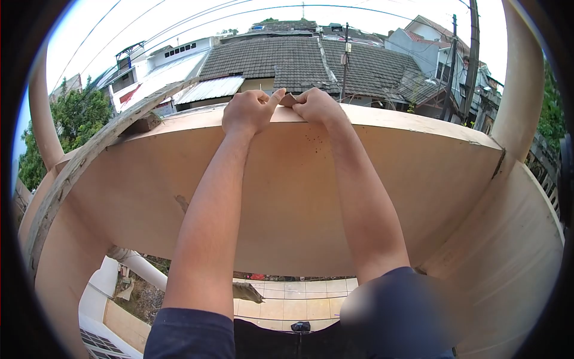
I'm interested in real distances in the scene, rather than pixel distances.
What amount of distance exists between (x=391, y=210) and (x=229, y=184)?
248 millimetres

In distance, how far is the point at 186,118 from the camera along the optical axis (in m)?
0.446

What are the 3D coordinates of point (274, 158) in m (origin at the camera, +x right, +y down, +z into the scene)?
(-0.042, -0.050, 0.418)

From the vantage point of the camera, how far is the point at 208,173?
257 mm

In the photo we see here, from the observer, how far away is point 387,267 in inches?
8.71

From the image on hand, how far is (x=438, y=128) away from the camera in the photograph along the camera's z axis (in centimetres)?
38.0

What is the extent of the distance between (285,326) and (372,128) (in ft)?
10.479

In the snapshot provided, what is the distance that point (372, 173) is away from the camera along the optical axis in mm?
275

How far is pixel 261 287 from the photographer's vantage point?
3.213 metres

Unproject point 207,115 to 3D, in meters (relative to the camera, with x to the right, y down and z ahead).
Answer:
(-0.236, -0.177, 0.442)

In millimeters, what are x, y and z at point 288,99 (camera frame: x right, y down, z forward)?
(-12, -194, 414)

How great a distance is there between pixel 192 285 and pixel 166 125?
0.447m

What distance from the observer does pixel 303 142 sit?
0.396m

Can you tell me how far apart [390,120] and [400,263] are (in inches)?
13.25

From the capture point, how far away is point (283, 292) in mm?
2995

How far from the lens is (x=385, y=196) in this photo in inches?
10.42

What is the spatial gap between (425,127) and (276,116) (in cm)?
39.8

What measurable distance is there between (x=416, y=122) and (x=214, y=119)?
0.527 metres
